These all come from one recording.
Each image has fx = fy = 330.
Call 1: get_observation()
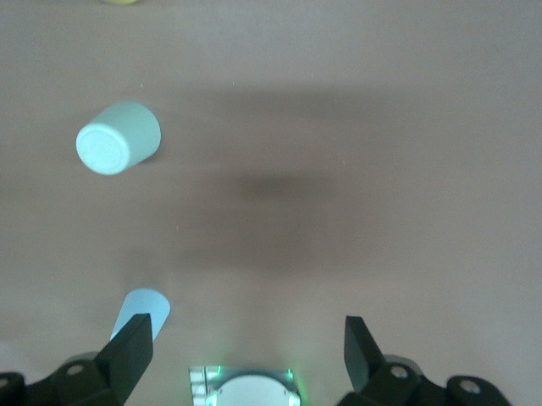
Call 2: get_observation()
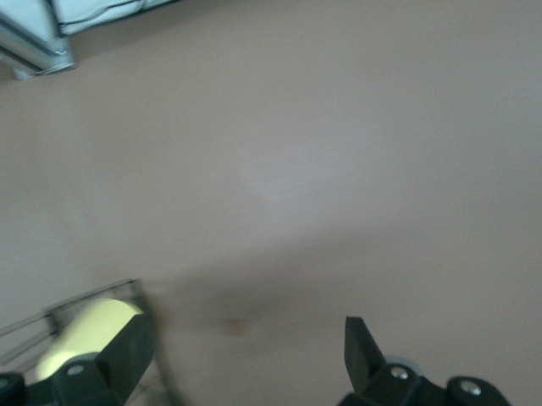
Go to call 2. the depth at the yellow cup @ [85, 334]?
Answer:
approx. 32.3 centimetres
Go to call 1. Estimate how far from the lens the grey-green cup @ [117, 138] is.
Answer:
approx. 33.4 centimetres
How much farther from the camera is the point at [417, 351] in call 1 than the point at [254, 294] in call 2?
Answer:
14.6 centimetres
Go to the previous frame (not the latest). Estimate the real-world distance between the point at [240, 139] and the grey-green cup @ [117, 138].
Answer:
approx. 14.6 centimetres
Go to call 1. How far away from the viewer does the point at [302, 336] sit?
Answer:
approx. 57.5 centimetres
